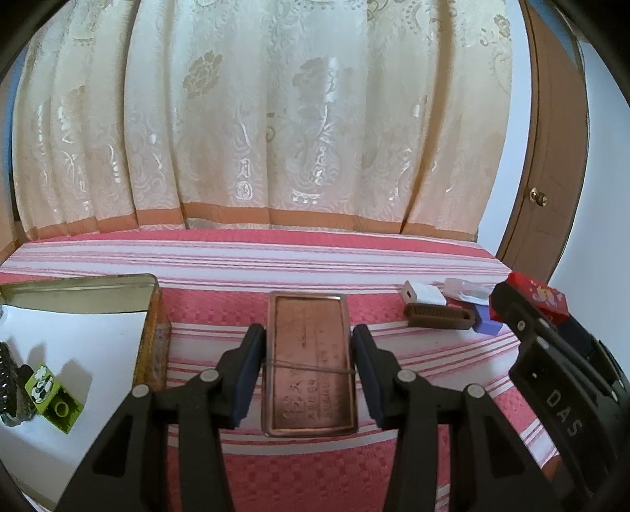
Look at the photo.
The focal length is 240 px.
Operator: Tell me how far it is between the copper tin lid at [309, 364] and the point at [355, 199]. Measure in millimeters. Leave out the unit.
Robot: 368
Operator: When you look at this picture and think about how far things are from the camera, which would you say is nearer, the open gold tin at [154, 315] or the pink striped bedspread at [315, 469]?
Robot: pink striped bedspread
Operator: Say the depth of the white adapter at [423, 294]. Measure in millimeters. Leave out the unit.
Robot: 253
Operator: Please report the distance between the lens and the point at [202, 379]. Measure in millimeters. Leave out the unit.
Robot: 73
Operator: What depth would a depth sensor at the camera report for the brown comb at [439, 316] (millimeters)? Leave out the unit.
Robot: 233
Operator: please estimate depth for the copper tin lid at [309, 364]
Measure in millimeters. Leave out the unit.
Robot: 103
